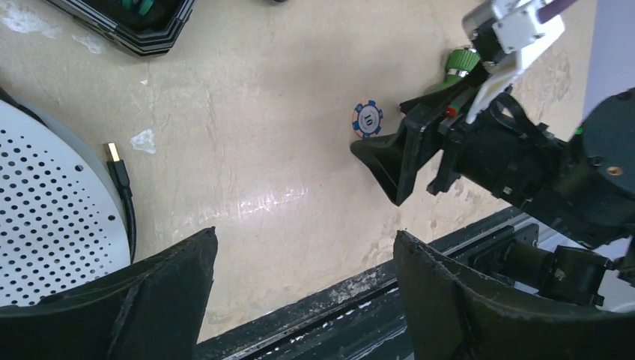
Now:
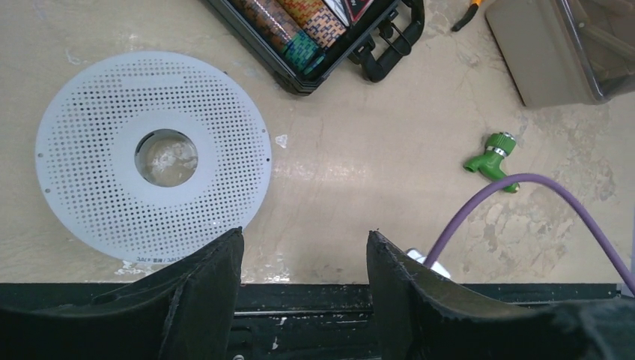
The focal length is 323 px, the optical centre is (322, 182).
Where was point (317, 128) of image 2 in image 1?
[201, 104]
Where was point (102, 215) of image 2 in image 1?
out of view
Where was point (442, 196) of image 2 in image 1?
hidden
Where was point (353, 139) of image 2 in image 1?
[267, 105]
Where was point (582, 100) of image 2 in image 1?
out of view
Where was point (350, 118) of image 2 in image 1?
[254, 71]
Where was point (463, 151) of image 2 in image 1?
[419, 81]
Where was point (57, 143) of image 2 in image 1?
out of view
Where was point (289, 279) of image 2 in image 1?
[221, 328]
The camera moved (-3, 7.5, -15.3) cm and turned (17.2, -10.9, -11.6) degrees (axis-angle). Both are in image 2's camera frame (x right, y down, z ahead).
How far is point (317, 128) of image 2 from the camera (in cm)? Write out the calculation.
Match in image 1: (201, 104)
Lens distortion: small
With the camera's turn undone = (201, 104) rotated by (-17.2, 10.9, 11.6) degrees = (277, 188)
Disparity in y = 188 - 128 = 60 px
Pixels from centre = 188 - 182 = 6 px
Depth = (focal length · move down - pixels from centre · move ahead) / disparity = (323 · 7.5 - 6 · (-15.3)) / 60 = (2422.5 - (-91.8)) / 60 = 2514.3 / 60 = 41.9 cm
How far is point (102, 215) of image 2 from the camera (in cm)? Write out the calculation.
Match in image 1: out of view, so can't triangulate
Depth ≈ 28.0 cm
